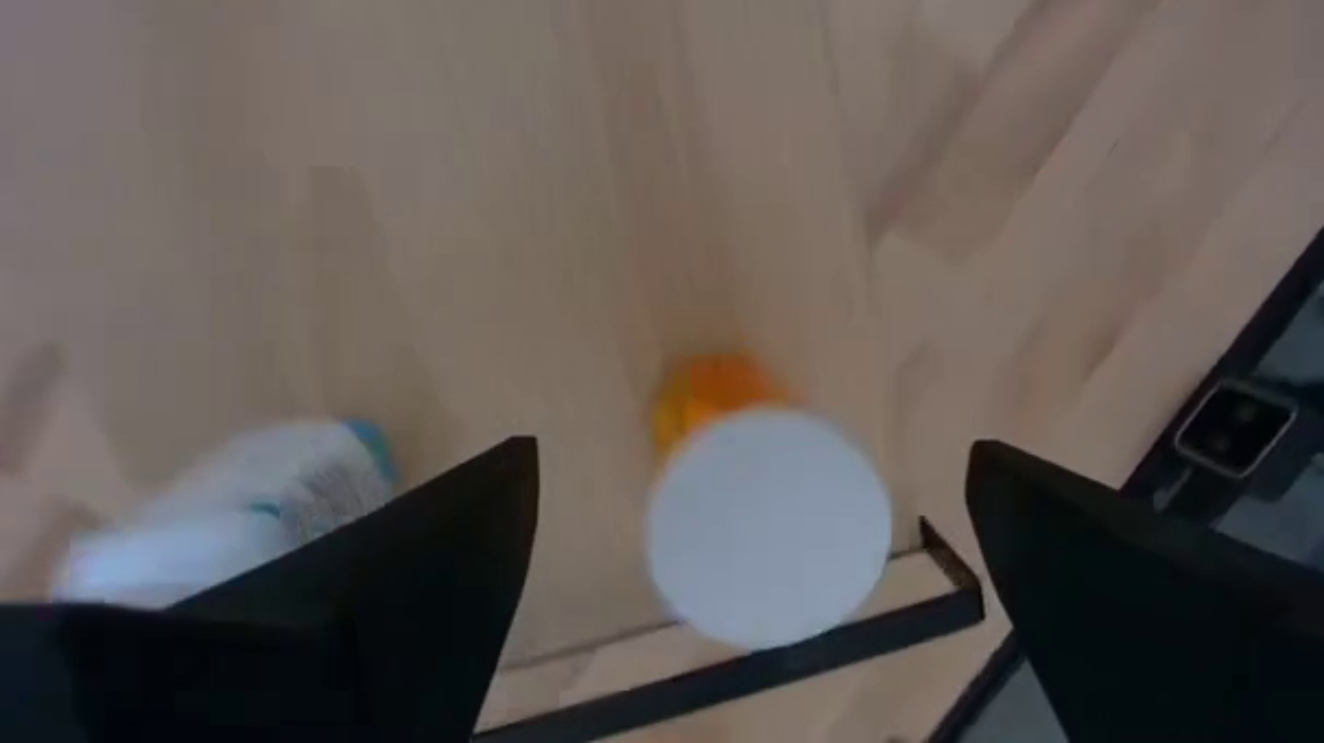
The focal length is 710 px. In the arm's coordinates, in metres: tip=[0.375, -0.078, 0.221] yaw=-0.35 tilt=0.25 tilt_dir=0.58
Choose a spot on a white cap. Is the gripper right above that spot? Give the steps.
White cap: pixel (763, 519)
Spot straight below the gripper: (748, 451)
Gap right in the picture: about 0.003 m
Gap up in the picture: about -0.013 m
Picture right, in the arm's axes = (cos(yaw), sin(yaw)) = (cos(-0.35), sin(-0.35)) = (0.939, -0.343)
Picture up, in the arm's axes = (-sin(yaw), cos(yaw)) = (0.343, 0.939)
Move = gap right * picture right + gap up * picture up = 0.003 * (0.939, -0.343) + (-0.013) * (0.343, 0.939) = (-0.002, -0.013) m
New position = tip + move = (0.375, -0.078) + (-0.002, -0.013) = (0.373, -0.091) m
Length of the move = sqrt((-0.002)^2 + (-0.013)^2) = 0.013 m
Lined up (within 0.02 m)? 0.013 < 0.02, so yes
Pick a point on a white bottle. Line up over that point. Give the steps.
White bottle: pixel (219, 501)
Spot straight below the gripper: (748, 451)
Gap right in the picture: about -0.097 m
Gap up in the picture: about -0.010 m
Picture right, in the arm's axes = (cos(yaw), sin(yaw)) = (cos(-0.35), sin(-0.35)) = (0.939, -0.343)
Picture up, in the arm's axes = (-sin(yaw), cos(yaw)) = (0.343, 0.939)
Move = gap right * picture right + gap up * picture up = -0.097 * (0.939, -0.343) + (-0.010) * (0.343, 0.939) = (-0.095, 0.024) m
New position = tip + move = (0.375, -0.078) + (-0.095, 0.024) = (0.280, -0.054) m
Length of the move = sqrt((-0.095)^2 + 0.024^2) = 0.098 m
Lined up before moving (within 0.02 m)? 0.098 >= 0.02, so no
